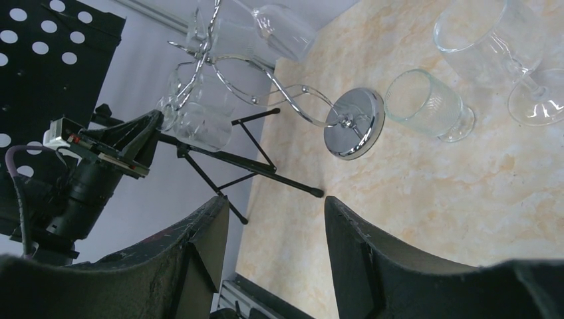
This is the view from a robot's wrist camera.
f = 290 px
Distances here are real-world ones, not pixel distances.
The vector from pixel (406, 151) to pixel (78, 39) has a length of 614 millimetres.
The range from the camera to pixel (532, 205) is 310 millimetres.
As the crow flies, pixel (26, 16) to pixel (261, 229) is 652 millimetres.
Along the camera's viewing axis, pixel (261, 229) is 783 millimetres out.
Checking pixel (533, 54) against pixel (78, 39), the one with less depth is pixel (533, 54).
